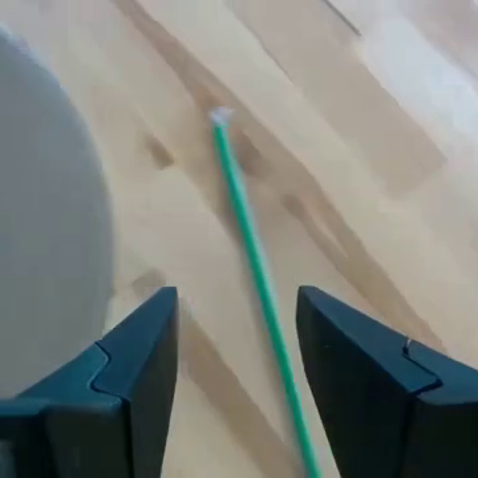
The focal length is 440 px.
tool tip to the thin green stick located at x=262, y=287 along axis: 0.118 metres
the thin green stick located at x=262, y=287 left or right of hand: right
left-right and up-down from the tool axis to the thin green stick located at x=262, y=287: right by 0.020 metres, down by 0.055 metres
